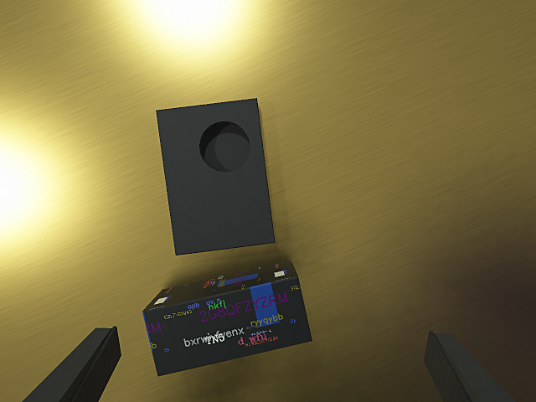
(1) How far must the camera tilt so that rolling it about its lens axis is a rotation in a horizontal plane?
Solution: About 3°
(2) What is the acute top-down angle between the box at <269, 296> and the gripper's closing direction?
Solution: About 13°
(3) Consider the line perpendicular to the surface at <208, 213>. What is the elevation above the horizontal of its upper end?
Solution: About 90°
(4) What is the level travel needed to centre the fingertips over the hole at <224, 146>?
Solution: About 6.4 cm
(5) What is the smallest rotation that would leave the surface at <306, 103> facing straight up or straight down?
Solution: About 0°
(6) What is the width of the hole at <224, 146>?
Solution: About 2.7 cm
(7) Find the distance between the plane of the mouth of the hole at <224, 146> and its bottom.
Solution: About 0.8 cm
